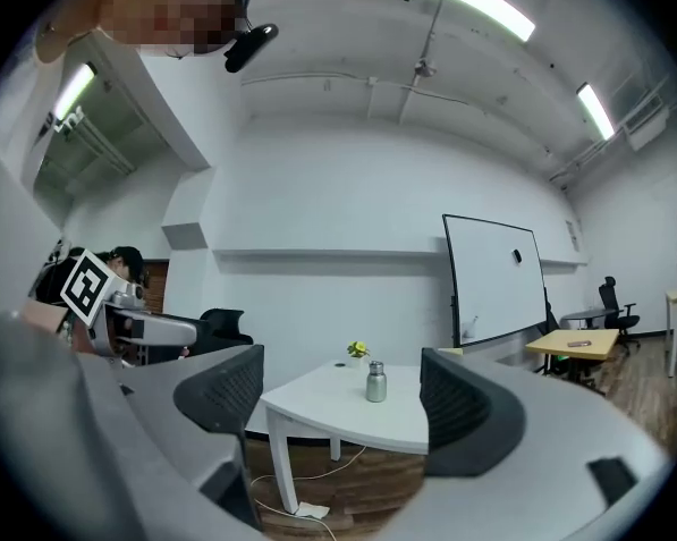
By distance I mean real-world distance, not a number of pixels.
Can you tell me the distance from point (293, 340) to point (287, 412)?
2.383 ft

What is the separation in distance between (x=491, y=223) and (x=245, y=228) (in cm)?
198.1

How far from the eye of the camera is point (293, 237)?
1149mm

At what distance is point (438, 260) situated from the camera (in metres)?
1.352

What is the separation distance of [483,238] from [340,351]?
1.390 meters

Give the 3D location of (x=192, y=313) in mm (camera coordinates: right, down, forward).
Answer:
(-1000, 300, 953)

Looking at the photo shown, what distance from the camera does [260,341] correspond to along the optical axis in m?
1.134

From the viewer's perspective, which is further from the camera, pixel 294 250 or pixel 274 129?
pixel 274 129

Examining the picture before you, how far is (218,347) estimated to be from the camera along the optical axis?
2.667 ft

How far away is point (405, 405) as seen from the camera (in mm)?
471

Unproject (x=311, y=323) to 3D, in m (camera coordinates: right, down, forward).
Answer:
(-0.194, 0.381, 1.187)

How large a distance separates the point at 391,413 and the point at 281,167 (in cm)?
171.1

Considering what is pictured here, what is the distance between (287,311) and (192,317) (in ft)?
2.218

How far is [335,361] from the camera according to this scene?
101.4 centimetres

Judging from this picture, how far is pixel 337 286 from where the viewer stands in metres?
1.255

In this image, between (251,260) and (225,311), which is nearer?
(225,311)

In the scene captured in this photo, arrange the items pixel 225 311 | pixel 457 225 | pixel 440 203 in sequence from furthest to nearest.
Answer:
pixel 440 203
pixel 457 225
pixel 225 311

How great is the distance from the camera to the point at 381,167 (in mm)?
1361

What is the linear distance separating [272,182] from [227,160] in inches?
23.07

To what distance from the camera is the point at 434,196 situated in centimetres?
133.0

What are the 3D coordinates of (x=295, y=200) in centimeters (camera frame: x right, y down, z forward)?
(-32.8, -53.1, 121.9)

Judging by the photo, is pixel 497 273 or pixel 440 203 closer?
pixel 497 273

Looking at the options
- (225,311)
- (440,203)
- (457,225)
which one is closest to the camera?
(225,311)
